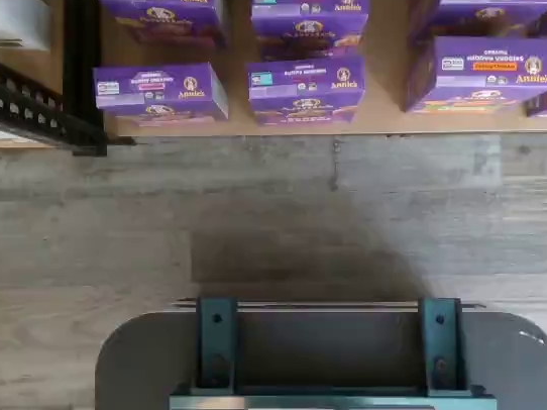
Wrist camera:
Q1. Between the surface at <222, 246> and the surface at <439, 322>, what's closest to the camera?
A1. the surface at <439, 322>

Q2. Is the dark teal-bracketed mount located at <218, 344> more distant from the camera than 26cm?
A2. yes

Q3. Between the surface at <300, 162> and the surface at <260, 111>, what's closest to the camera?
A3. the surface at <260, 111>

